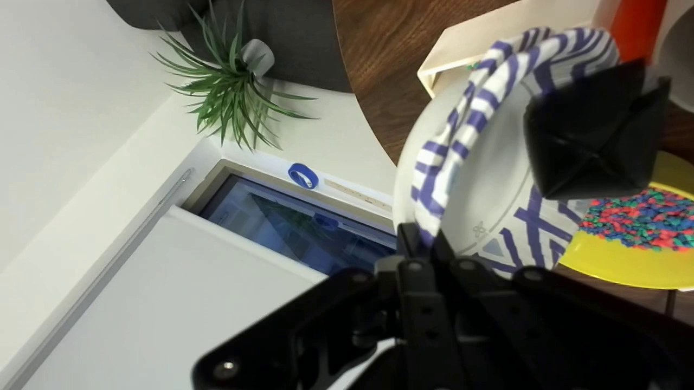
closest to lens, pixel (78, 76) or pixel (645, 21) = pixel (645, 21)
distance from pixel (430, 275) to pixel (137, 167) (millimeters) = 1270
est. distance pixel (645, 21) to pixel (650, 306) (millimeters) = 512
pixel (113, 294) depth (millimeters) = 1157
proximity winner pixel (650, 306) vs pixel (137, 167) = pixel (650, 306)
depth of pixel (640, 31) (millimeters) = 228
